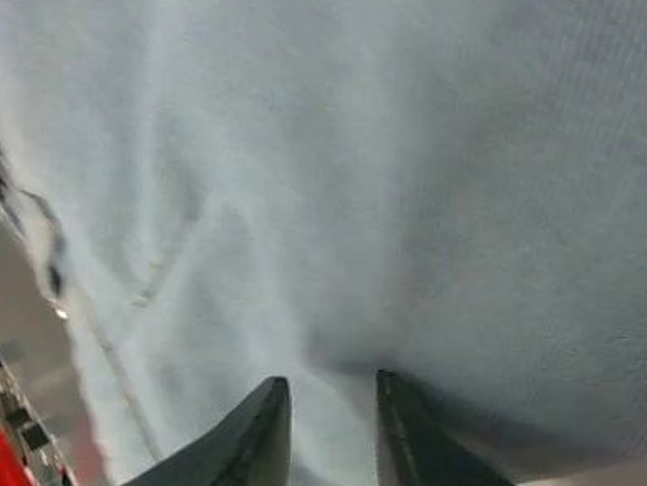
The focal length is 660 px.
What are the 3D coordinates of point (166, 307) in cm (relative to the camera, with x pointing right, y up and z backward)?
(-4.8, -2.0, -20.3)

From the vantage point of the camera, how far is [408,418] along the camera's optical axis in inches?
4.28

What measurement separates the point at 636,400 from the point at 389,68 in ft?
0.234

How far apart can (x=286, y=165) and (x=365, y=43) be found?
0.121ft

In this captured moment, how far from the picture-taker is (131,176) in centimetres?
19.5

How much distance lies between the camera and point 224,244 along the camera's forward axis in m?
0.178

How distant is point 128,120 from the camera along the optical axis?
18.5 centimetres

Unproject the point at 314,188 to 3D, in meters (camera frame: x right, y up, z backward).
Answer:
(-0.002, 0.012, -0.144)

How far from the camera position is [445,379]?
138 mm

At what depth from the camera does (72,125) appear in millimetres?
197

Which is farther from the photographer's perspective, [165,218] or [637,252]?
[165,218]

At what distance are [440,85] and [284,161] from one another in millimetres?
49

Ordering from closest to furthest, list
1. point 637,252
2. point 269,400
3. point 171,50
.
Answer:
point 637,252 → point 269,400 → point 171,50

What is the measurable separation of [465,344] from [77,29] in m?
0.132

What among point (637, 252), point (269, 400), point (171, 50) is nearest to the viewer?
point (637, 252)

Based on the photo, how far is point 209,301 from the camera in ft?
0.627

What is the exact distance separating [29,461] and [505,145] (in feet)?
2.955

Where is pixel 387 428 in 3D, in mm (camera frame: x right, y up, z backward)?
(11, -32, -111)

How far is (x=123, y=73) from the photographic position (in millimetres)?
179

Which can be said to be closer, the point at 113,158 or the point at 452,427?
the point at 452,427

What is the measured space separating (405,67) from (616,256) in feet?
0.154

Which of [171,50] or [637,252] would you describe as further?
[171,50]

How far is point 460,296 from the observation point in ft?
0.412
